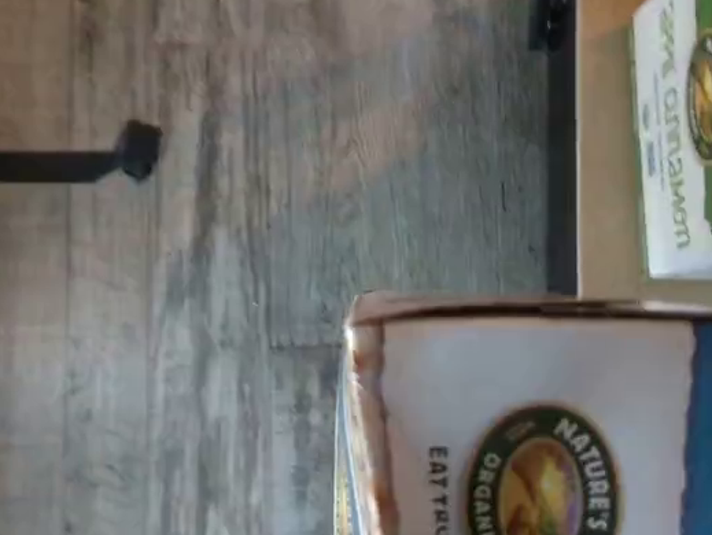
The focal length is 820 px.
* **the point at column 15, row 188 distance from viewpoint:** 484 millimetres
* **the point at column 556, row 279 observed depth:** 446 millimetres
* **distance camera to the point at column 679, row 216:** 345 millimetres
* **the point at column 445, row 165 z distance from camera:** 479 millimetres
* **measured depth of the point at column 192, row 482:** 466 millimetres
